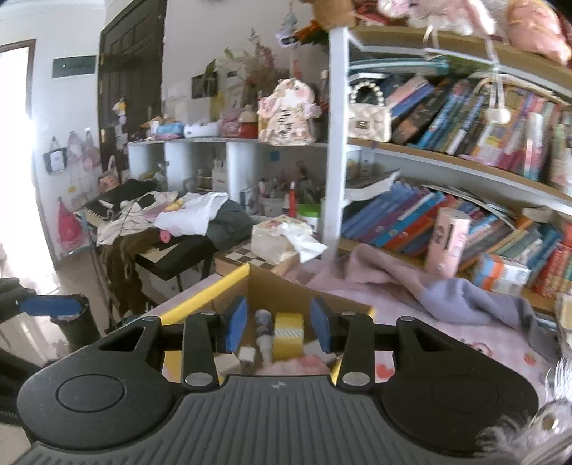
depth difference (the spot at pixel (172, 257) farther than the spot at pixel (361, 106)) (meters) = 0.150
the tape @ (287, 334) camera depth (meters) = 0.367
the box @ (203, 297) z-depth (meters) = 0.390
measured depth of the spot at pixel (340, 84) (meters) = 0.527
